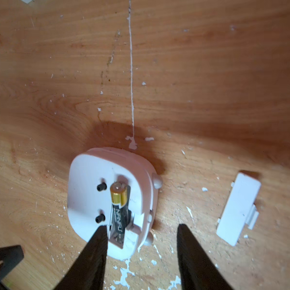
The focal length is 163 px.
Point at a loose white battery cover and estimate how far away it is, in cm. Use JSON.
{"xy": [238, 208], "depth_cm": 13.6}
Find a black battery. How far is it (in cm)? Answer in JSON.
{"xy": [119, 210], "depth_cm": 14.0}
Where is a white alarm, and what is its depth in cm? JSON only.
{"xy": [89, 201], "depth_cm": 16.5}
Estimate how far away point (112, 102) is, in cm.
18.8
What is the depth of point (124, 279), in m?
0.206
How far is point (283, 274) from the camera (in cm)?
13.1
